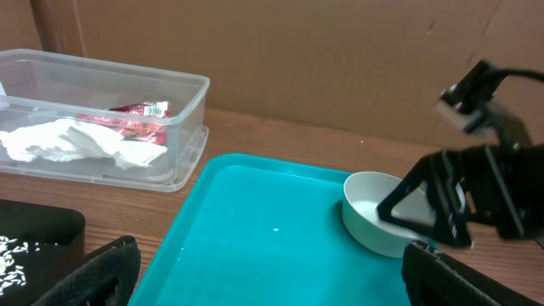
Estimate how far the tray at pixel (259, 249) sits to the left or right of the gripper tips. Reply in plain English.
Answer:
Close to 14 millimetres left.
Estimate how far the red snack wrapper at pixel (138, 131) sits to the left or right of the gripper tips. Reply in plain English.
Answer:
Close to 156 millimetres left.
gripper pushed 400 millimetres where it points... still short of the red snack wrapper at pixel (138, 131)? Answer yes or no.
Answer:
no
distance from camera to the tray at pixel (259, 249)? Reply in plain English.
Answer:
299 millimetres or so.
